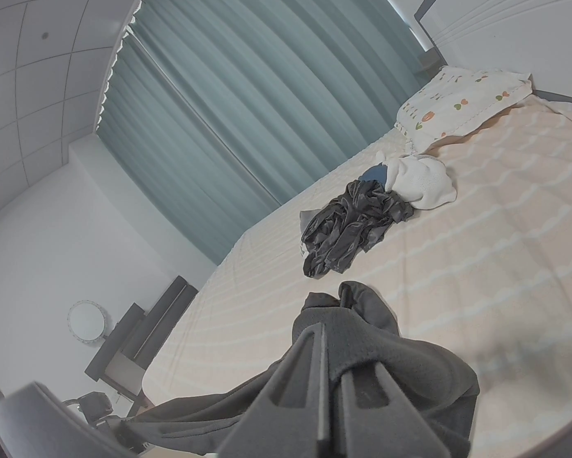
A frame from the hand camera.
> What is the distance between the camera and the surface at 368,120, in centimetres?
134.9 centimetres
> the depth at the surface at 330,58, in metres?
1.177 metres
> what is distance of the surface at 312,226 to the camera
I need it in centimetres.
56.4 centimetres
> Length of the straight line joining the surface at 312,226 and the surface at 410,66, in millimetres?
1385 millimetres
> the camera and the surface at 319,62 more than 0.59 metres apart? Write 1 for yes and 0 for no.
1
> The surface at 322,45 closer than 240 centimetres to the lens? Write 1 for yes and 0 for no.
1
